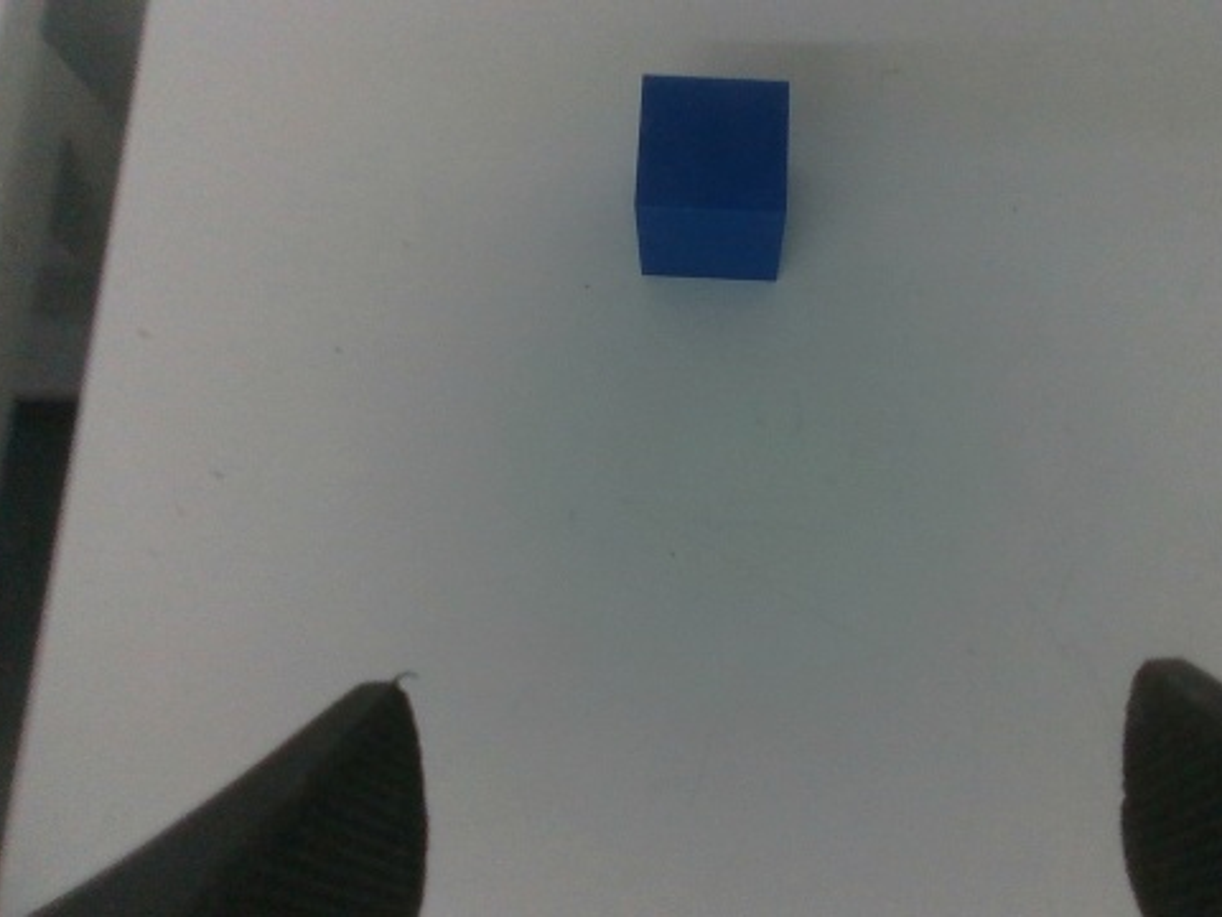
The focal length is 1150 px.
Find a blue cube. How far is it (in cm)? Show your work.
Pixel: (711, 174)
Opposite edges: (707, 275), (717, 80)
Size in pixels = sqrt((717 - 707)^2 + (275 - 80)^2) = 195 px
Actual size: about 6.5 cm
Distance = focal length * actual size / size in pixels = 1150 * 6.5 / 195 = 38.3 cm
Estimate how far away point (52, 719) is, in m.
0.364
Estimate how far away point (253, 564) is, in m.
0.380
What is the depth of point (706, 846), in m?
0.362
